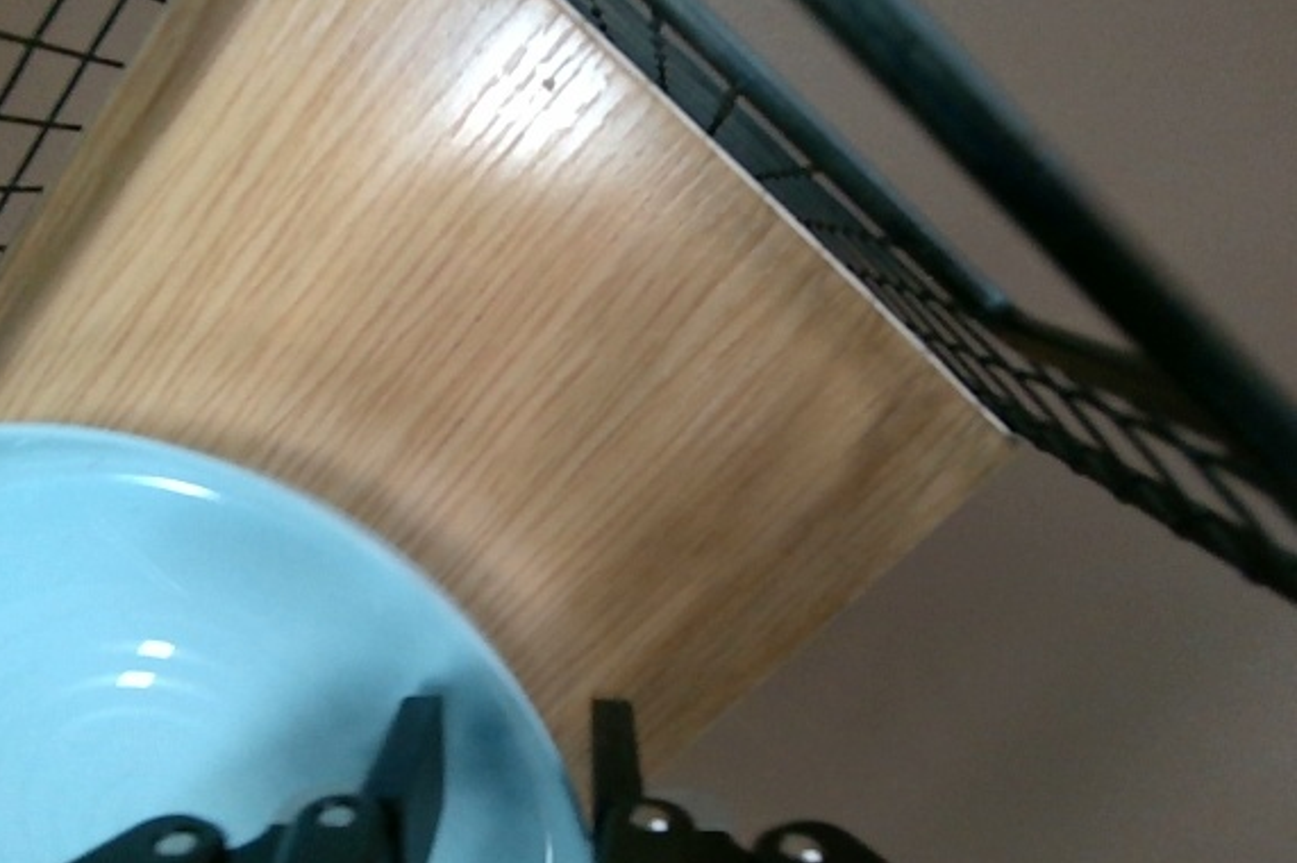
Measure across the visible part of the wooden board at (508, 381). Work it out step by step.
True span ~ 15.2 cm
Endpoints: (105, 116), (845, 602)
Span in the image = sqrt((845 - 105)**2 + (602 - 116)**2) = 885 px
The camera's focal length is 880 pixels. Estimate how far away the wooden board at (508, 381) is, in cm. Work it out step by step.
Depth = focal length * true span / span in the image = 880 * 15.2 / 885 = 15.1 cm
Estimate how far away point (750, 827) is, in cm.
35.5
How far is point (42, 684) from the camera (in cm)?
16.9
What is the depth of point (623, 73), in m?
0.139
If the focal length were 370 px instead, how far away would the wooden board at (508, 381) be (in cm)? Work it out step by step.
Depth = focal length * true span / span in the image = 370 * 15.2 / 885 = 6.4 cm
